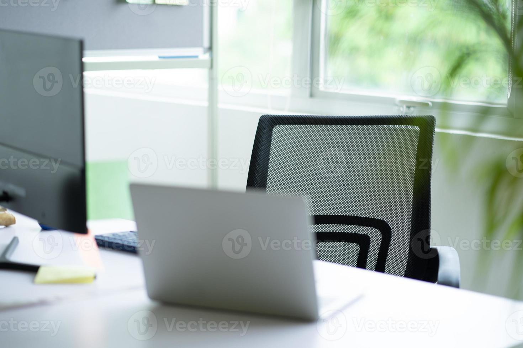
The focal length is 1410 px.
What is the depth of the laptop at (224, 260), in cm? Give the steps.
Opposite edges: (142, 271), (343, 287)
Physical size ≈ 34.5 cm
Size in pixels = √((343 - 142)² + (287 - 271)²) = 202 px
Distance from the camera = focal length × physical size / size in pixels = 1410 × 34.5 / 202 = 240.8 cm
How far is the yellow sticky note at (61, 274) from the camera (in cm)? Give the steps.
Opposite edges: (35, 274), (95, 274)
Physical size ≈ 11.2 cm
Size in pixels = 95 - 35 = 60 px
Distance from the camera = focal length × physical size / size in pixels = 1410 × 11.2 / 60 = 263.2 cm
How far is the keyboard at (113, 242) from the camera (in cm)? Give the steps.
Opposite edges: (96, 242), (137, 242)
Physical size ≈ 8.4 cm
Size in pixels = 137 - 96 = 41 px
Distance from the camera = focal length × physical size / size in pixels = 1410 × 8.4 / 41 = 288.9 cm
